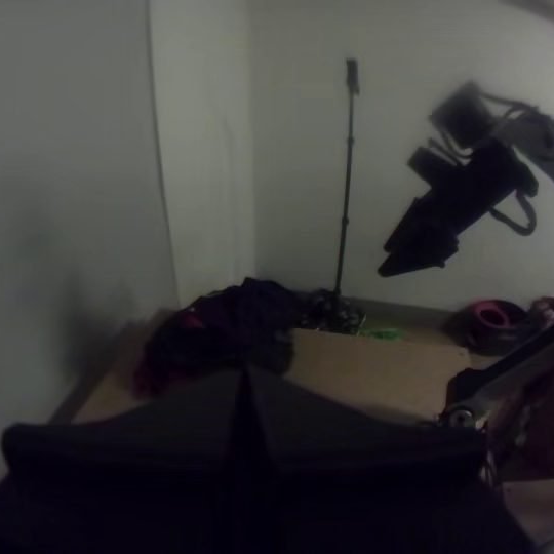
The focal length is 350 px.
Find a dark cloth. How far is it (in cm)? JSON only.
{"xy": [228, 333], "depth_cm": 62.2}
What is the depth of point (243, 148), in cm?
169.7
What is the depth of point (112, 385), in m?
0.661
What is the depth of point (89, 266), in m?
0.773
